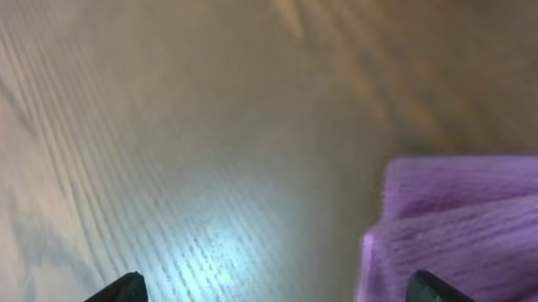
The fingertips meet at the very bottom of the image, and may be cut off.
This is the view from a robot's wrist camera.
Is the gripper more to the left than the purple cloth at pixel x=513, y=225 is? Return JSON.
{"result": true}
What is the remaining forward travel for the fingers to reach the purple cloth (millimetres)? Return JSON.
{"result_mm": 51}
